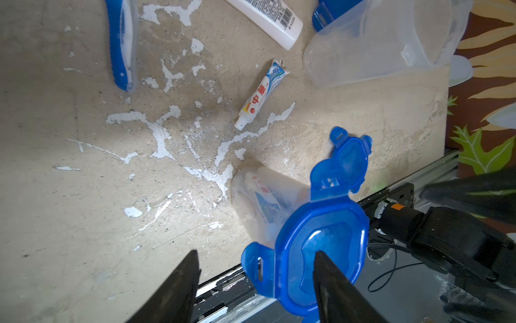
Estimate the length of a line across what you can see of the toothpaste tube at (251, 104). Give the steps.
Physical span ≈ 9.2 cm
Edge pixels: (235, 126), (280, 66)
Span in the image = √((280 − 235)² + (126 − 66)²) = 75 px
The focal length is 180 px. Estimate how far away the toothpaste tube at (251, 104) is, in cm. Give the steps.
Depth = focal length × physical span ÷ span in the image = 180 × 9.2 ÷ 75 = 22.1 cm
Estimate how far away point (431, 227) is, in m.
0.283
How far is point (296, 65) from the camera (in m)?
0.258
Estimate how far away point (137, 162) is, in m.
0.202
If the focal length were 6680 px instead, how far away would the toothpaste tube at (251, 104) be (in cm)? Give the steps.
Depth = focal length × physical span ÷ span in the image = 6680 × 9.2 ÷ 75 = 819.4 cm
